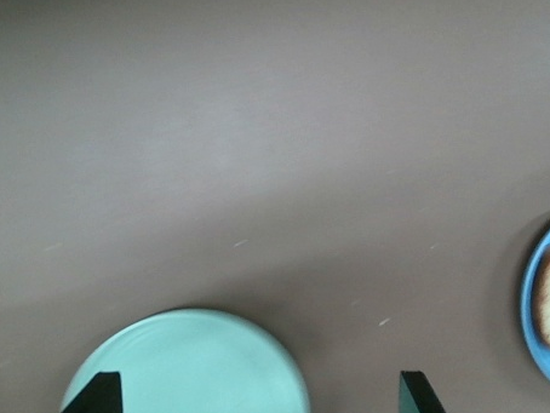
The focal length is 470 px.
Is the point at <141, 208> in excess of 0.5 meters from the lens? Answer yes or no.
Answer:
no
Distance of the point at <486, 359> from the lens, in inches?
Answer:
approx. 17.3 inches
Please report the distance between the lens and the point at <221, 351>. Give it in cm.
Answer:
approx. 41.1 centimeters
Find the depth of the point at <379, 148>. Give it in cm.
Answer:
approx. 41.8 centimeters
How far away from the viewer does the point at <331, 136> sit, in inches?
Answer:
approx. 16.3 inches
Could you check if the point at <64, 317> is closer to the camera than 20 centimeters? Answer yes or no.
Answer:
no
